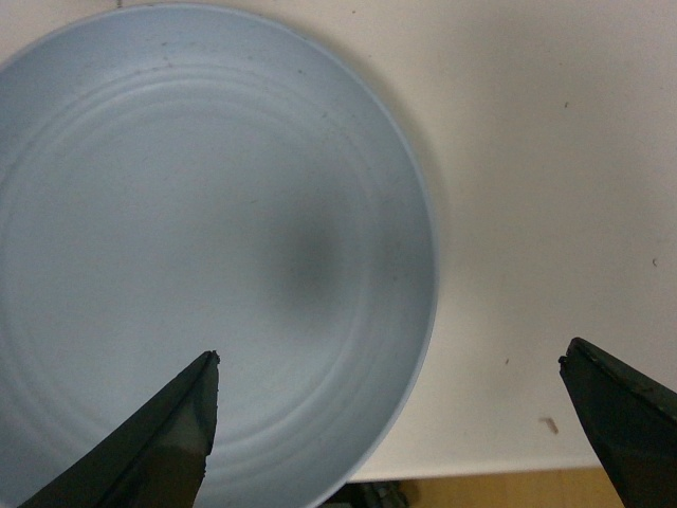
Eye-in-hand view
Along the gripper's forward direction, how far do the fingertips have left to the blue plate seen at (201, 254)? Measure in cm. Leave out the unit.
9.5

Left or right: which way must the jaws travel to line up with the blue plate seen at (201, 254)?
left

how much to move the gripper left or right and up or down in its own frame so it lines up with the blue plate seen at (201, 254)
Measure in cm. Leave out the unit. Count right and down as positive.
[-7.2, 2.7]

